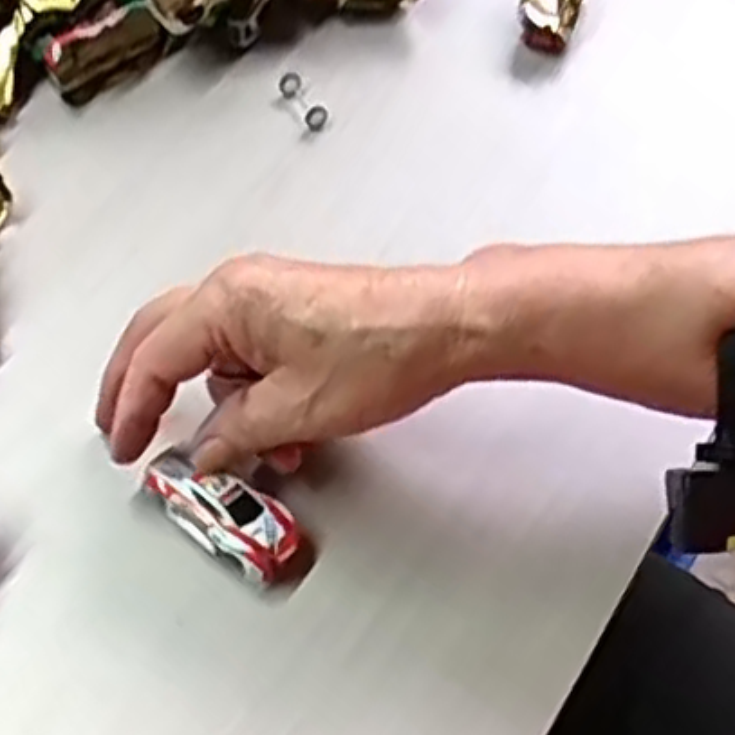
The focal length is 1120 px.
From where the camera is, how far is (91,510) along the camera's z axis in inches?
16.22

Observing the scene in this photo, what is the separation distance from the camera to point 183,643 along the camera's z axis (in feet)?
1.25

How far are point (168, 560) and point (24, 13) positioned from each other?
29.1 cm

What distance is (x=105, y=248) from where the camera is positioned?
491 millimetres

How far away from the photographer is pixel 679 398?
37.0cm

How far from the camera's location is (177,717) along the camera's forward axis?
1.212ft

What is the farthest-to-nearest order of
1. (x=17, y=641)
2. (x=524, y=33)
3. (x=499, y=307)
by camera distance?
(x=524, y=33) → (x=17, y=641) → (x=499, y=307)

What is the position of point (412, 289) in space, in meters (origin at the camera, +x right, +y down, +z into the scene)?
(0.014, -0.024, 0.359)

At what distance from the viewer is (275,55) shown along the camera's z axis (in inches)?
22.32

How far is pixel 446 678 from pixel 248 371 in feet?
0.42

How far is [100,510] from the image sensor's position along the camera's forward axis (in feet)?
1.35

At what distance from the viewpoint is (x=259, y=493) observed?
40.4 cm

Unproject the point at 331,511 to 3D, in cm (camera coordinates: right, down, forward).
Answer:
(-1.4, 5.5, 41.9)

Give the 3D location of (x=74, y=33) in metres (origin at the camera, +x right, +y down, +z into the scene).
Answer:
(-0.135, -0.153, 0.534)

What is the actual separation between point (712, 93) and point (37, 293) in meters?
0.43

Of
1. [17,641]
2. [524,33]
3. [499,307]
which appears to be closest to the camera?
[499,307]

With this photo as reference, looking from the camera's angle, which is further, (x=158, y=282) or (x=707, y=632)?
(x=707, y=632)

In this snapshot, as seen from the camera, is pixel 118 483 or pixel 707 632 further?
pixel 707 632

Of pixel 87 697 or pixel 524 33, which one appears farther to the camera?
pixel 524 33

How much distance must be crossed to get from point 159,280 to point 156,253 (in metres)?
0.02

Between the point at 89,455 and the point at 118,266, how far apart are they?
99 millimetres

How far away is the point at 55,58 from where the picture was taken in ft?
1.72

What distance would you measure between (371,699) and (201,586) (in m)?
0.07
